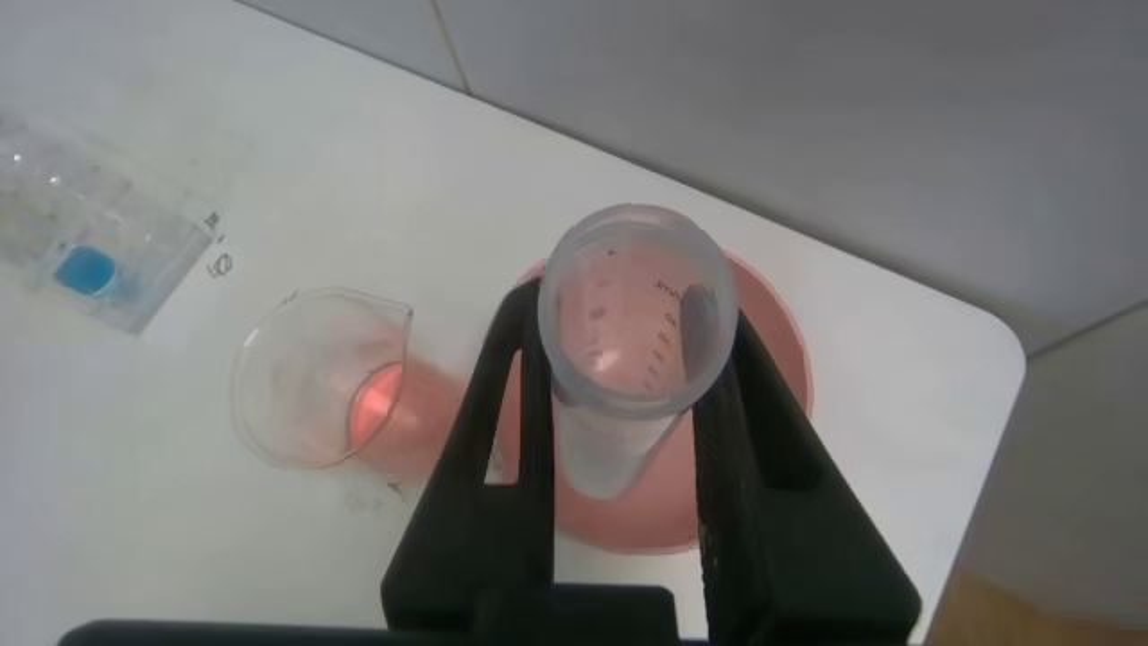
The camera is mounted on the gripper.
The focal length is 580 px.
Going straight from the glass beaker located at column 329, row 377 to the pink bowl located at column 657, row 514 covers 21.3 cm.
